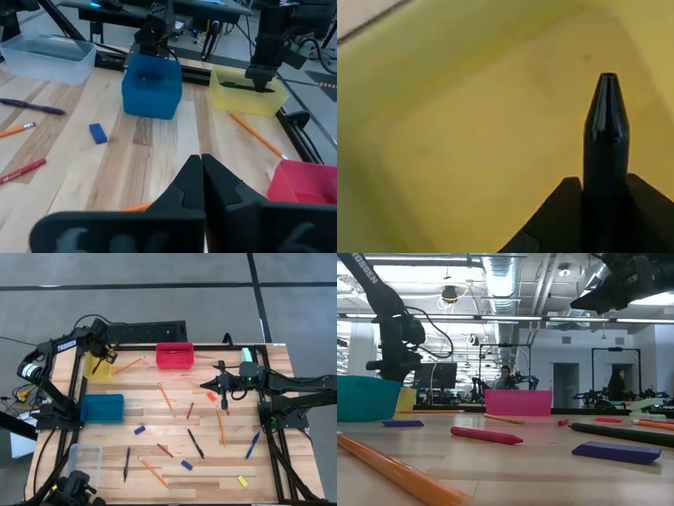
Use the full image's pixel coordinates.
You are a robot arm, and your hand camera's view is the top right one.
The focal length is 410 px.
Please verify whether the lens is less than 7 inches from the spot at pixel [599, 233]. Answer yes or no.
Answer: yes
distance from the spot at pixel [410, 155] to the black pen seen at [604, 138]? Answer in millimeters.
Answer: 100 millimeters
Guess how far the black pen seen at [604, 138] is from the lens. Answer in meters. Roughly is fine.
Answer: 0.08 meters
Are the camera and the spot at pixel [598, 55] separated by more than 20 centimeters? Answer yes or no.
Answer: no
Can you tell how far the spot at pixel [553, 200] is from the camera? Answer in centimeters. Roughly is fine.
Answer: 9 centimeters
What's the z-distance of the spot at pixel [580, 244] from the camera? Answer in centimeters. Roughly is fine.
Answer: 8 centimeters
